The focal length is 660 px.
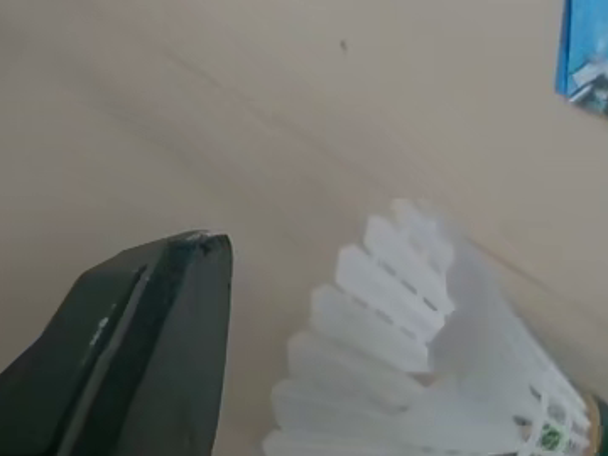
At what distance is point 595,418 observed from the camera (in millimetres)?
152

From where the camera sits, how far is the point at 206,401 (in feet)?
0.29

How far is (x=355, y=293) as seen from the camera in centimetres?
17.1

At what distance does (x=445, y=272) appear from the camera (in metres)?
0.17

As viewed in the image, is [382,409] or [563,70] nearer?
[382,409]

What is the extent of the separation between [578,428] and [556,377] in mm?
13

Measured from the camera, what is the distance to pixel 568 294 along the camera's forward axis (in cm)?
18.7

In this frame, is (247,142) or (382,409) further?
(247,142)

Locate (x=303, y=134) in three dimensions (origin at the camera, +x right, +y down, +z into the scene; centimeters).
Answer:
(0.0, -2.9, 20.2)

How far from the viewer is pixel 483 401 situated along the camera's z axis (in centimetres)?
14.7

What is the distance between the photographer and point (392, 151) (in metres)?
0.21

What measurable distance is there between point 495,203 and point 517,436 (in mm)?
79

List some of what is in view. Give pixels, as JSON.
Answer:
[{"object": "shuttlecock", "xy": [448, 406]}]

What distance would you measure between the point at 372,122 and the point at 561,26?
5.17 inches

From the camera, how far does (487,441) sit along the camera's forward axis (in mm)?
146

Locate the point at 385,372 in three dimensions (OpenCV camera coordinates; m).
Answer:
(0.020, 0.034, 0.157)

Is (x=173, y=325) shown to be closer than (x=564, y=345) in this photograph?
Yes

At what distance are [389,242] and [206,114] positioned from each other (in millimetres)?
67
